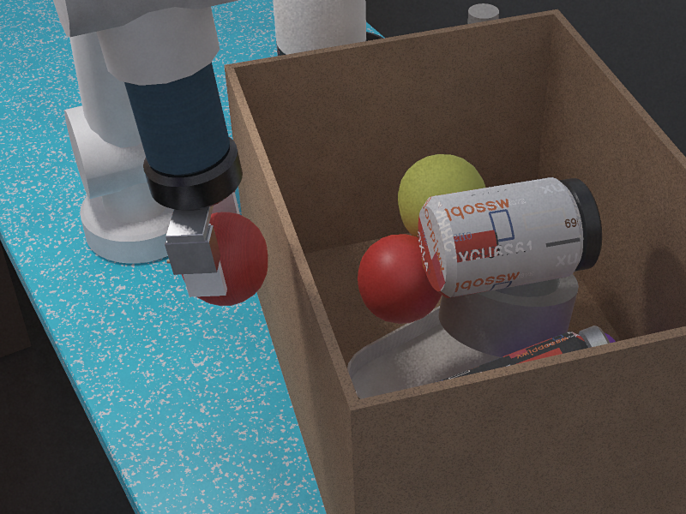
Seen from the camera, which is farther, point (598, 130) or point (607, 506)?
point (598, 130)

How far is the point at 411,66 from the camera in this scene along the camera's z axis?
3.254 feet

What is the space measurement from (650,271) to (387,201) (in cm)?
27.5

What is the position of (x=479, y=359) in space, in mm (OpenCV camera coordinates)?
(118, 88, 978)

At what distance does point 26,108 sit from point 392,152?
49.7 cm

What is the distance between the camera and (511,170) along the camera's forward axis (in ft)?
3.61

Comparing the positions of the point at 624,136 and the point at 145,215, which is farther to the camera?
the point at 145,215

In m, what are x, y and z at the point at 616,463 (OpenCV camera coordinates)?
(0.183, 0.139, 0.761)

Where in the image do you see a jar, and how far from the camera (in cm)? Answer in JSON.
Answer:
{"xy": [508, 236], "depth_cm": 80.4}

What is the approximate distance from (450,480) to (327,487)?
13.8cm

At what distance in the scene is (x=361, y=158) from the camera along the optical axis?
41.00 inches

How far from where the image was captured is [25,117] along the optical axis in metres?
1.30

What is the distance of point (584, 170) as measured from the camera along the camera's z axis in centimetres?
99.9

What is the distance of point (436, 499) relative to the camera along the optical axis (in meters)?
0.73

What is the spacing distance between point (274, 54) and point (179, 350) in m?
0.51

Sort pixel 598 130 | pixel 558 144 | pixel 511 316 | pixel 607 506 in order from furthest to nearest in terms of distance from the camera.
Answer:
1. pixel 558 144
2. pixel 598 130
3. pixel 511 316
4. pixel 607 506

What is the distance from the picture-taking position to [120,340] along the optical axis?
3.342ft

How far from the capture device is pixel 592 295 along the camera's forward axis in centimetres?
103.6
